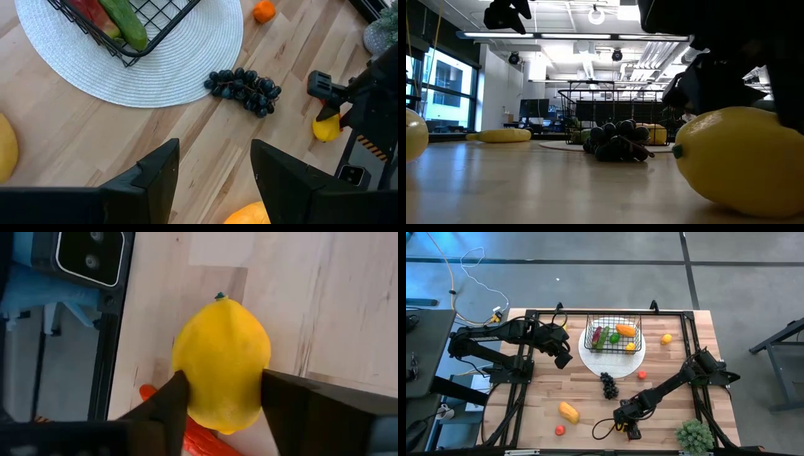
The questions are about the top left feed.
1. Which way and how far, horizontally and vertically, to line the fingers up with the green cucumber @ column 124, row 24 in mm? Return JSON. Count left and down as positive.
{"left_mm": 124, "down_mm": -78}
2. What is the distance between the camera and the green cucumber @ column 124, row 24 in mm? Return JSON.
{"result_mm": 299}
